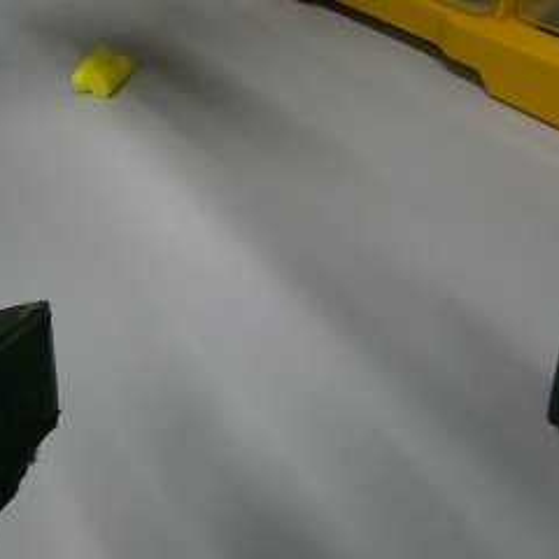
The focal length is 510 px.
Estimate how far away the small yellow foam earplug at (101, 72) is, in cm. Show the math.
Real span ≈ 2.6 cm
Edge pixels: (83, 91), (121, 53)
Apparent span = √((121 - 83)² + (91 - 53)²) = 54 px
Distance from the camera = focal length · real span / apparent span = 510 · 2.6 / 54 = 24.6 cm
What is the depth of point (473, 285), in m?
0.16
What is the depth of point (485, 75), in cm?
20.8
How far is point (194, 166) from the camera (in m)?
0.21
